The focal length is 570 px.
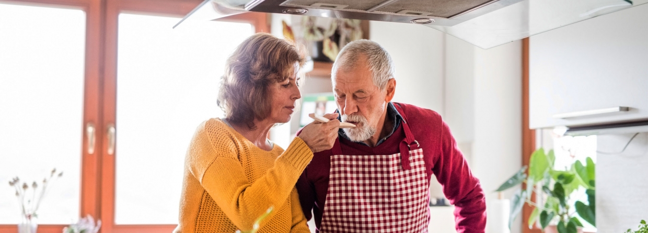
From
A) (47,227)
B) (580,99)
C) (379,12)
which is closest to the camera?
(379,12)

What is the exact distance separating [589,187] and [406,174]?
1.30 m

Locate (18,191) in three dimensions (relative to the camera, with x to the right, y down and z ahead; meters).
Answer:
(-1.48, 0.36, 2.75)

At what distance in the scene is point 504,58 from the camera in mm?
2945

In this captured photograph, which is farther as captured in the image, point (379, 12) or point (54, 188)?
point (54, 188)

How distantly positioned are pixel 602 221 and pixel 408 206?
1.01m

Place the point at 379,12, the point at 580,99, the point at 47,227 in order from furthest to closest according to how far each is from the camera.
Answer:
the point at 47,227, the point at 580,99, the point at 379,12

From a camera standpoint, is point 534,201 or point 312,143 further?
point 534,201

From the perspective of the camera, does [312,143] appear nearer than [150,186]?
Yes

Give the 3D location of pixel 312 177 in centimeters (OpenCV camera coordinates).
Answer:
(-3, 17, 160)

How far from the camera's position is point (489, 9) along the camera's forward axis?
1310 millimetres

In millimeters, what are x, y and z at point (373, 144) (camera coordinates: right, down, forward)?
(146, 81, 1672)

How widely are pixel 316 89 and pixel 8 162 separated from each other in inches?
62.6

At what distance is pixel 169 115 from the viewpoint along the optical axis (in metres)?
3.04

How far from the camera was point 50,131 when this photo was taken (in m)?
2.89

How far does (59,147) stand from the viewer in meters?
2.89

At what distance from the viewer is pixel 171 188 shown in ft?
9.91

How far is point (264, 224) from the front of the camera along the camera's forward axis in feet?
4.34

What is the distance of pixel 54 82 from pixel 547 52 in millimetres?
2342

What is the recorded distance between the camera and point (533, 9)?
4.22 ft

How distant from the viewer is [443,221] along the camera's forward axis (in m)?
2.69

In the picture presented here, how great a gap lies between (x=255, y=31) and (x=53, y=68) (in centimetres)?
106

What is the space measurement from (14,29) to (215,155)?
2.17m
